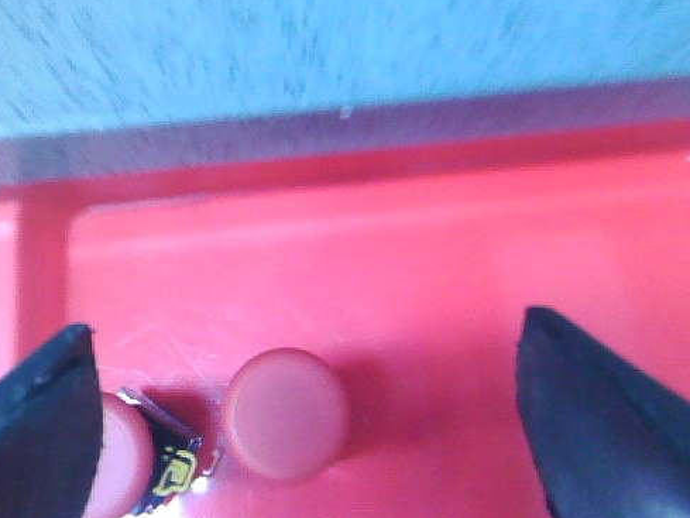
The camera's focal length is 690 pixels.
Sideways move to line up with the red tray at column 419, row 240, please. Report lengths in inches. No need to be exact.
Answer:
2 to the right
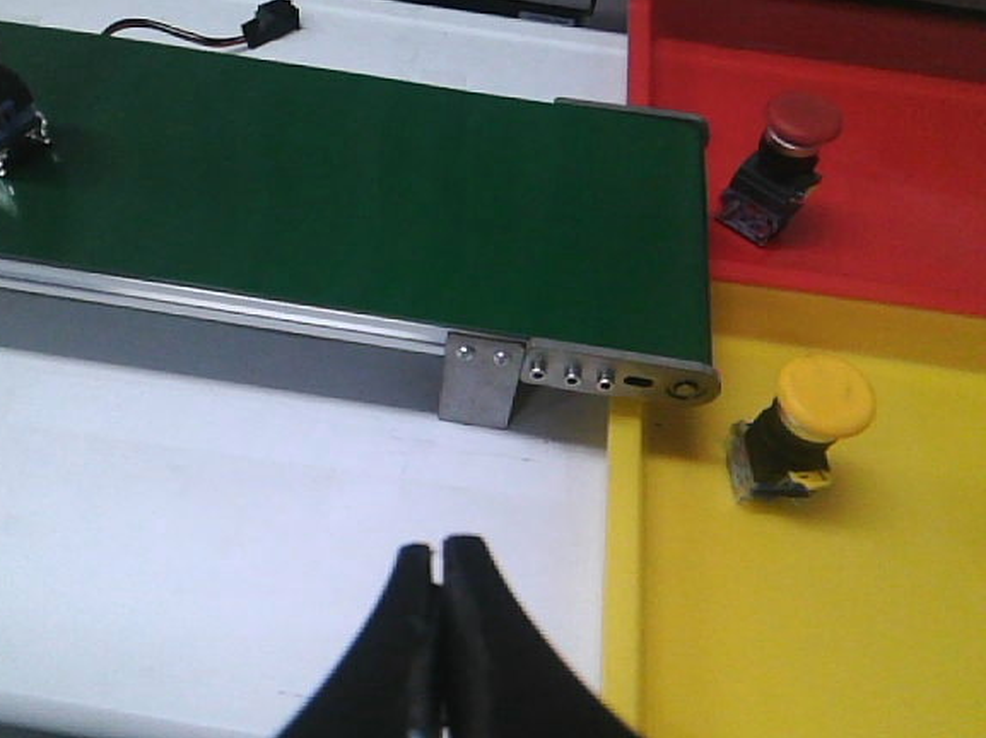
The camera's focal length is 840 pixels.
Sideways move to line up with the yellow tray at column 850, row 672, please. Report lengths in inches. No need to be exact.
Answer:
6 to the right
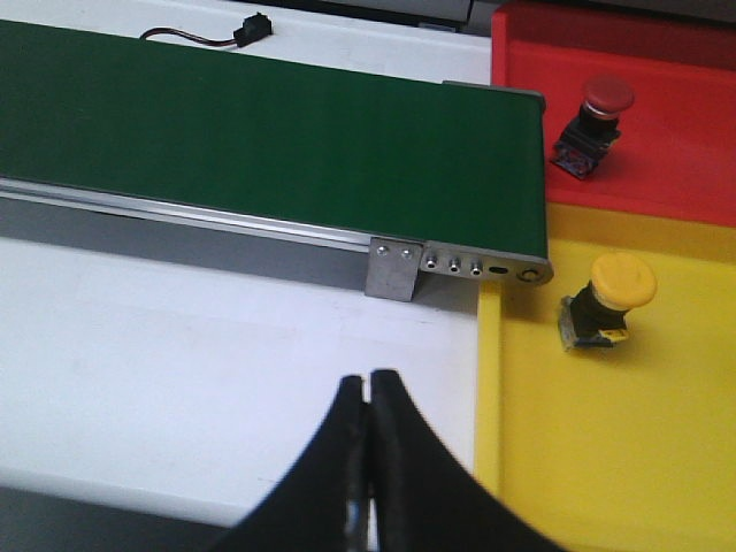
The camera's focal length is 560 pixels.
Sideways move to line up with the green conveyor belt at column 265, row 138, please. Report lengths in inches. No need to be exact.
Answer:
3 to the left
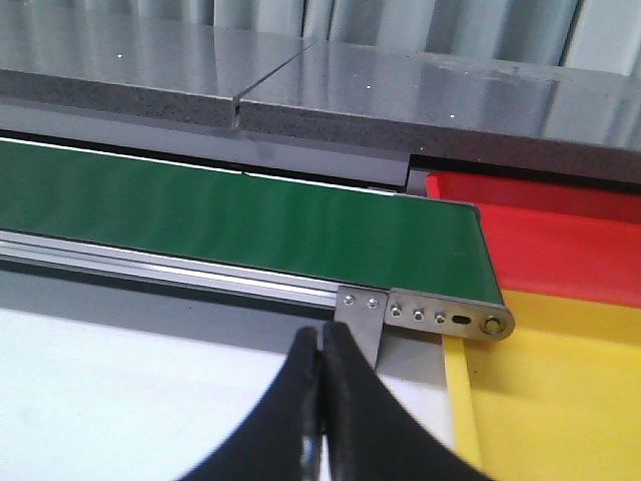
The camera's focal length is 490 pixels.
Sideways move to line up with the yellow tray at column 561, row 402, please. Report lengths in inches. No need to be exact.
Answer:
6 to the right
